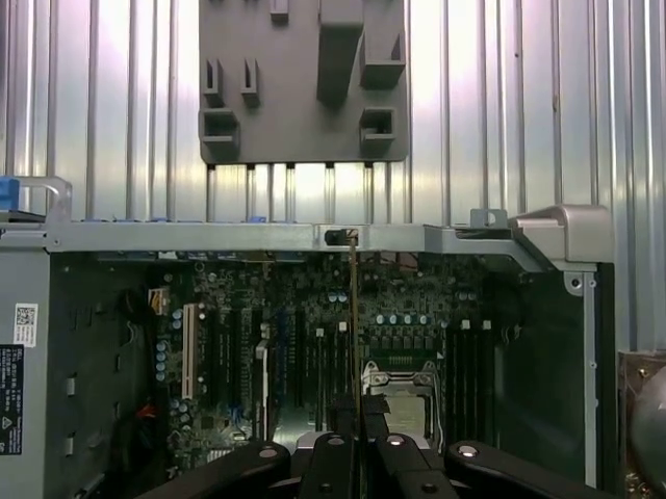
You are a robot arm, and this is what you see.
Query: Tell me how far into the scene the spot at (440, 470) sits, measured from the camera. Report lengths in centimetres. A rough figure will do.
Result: Roughly 10 centimetres.
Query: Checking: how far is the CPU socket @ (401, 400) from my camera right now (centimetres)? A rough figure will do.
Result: It's 39 centimetres away.
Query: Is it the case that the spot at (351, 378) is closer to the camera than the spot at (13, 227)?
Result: No
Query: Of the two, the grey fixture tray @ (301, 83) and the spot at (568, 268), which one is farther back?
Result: Looks like the grey fixture tray @ (301, 83).
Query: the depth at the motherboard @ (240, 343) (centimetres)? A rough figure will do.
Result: About 39 centimetres from the camera.
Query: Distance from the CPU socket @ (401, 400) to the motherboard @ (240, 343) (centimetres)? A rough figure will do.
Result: 16 centimetres
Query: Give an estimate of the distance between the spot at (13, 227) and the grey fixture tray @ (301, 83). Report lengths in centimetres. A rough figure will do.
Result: 28 centimetres
